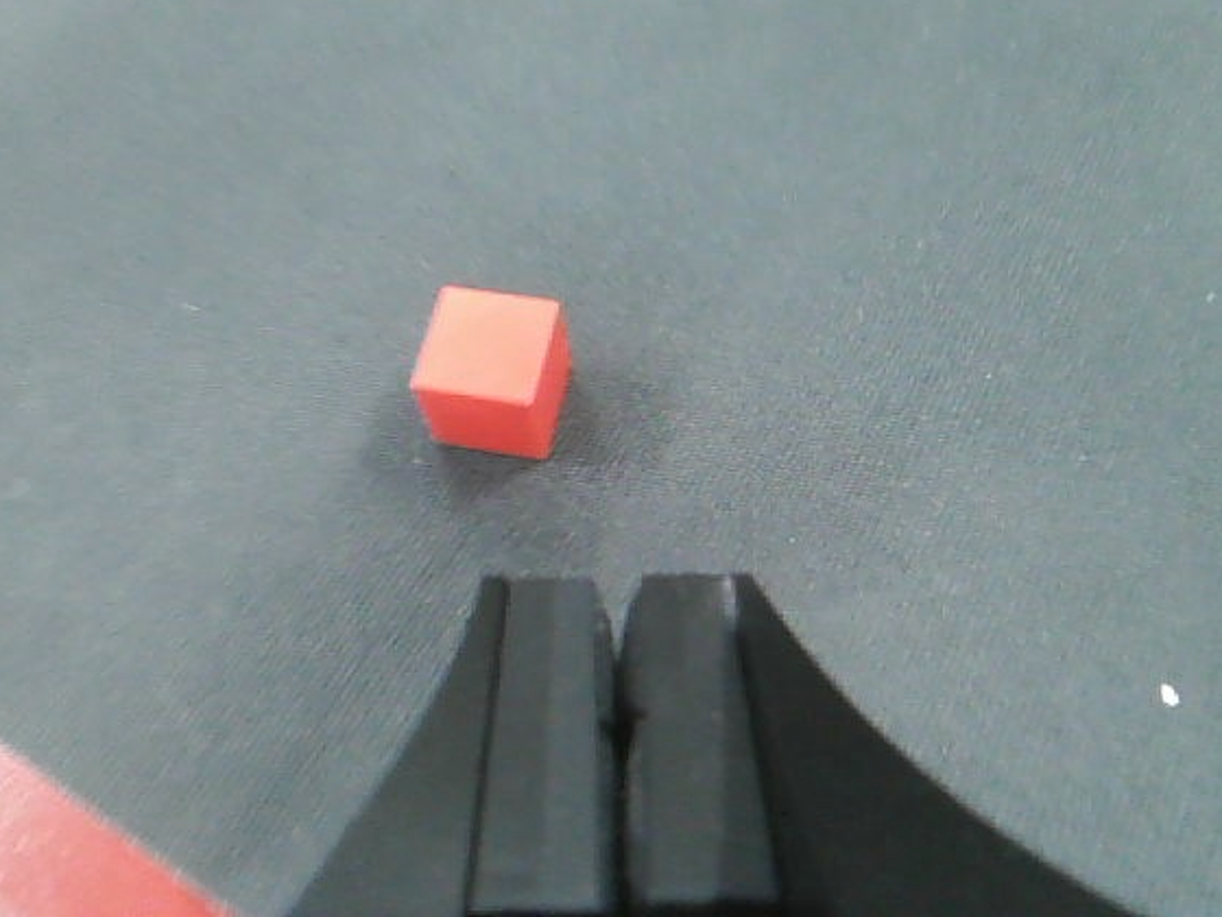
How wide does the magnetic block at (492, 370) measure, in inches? 1.7 inches
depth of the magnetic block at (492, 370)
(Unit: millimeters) 294 millimeters
